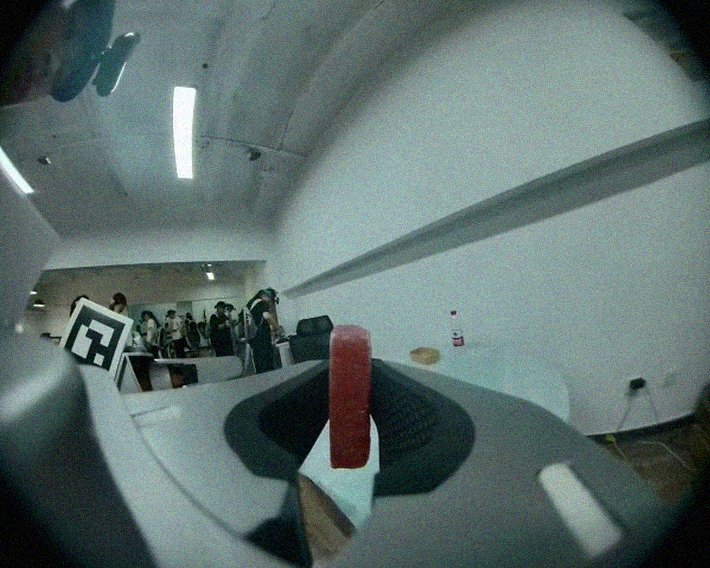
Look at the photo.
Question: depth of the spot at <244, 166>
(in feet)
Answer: 6.7 ft

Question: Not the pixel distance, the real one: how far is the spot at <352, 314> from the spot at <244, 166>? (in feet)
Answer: 8.3 ft

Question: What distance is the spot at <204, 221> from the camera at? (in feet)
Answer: 8.0 ft

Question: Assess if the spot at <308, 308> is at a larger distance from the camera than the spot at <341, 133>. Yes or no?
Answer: yes

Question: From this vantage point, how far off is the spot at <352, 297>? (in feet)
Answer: 5.8 ft

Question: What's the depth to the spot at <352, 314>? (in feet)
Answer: 5.9 ft

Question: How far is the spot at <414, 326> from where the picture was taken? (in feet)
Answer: 4.2 ft

